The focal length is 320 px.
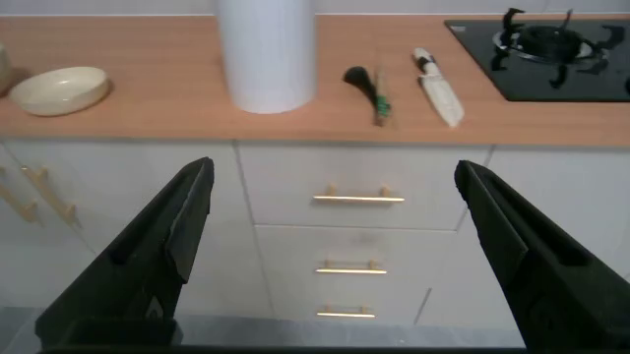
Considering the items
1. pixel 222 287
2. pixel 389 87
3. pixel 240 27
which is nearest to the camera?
pixel 240 27

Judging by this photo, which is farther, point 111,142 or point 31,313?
point 31,313

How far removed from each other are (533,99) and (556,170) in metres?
0.11

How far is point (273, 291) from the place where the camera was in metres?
0.80

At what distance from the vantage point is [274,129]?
438mm

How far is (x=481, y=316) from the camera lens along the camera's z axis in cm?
83.4

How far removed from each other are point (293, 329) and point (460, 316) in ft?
1.52

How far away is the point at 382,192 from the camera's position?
528mm

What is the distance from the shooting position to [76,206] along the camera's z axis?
0.61 metres

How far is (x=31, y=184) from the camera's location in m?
0.56

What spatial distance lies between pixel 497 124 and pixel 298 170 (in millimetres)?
293

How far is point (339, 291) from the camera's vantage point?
30.66 inches

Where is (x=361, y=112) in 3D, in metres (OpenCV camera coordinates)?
(0.068, -0.092, 0.470)

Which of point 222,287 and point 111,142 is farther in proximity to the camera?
point 222,287

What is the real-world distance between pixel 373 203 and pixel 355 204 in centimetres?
3.0

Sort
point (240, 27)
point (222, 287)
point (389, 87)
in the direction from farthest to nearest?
point (222, 287) → point (389, 87) → point (240, 27)

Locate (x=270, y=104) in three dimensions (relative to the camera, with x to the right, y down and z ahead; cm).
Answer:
(-6.3, -9.9, 45.3)

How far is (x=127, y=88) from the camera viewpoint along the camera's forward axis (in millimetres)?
532

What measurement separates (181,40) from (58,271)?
66.4 centimetres

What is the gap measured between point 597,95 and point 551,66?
0.11m

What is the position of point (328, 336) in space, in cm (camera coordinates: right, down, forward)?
(3.8, 46.6, 92.7)

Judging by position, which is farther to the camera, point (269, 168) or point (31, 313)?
point (31, 313)

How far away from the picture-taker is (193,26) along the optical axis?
79.1 cm
